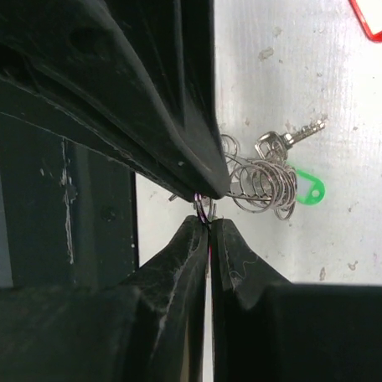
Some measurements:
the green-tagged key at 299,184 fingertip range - 14.6 cm
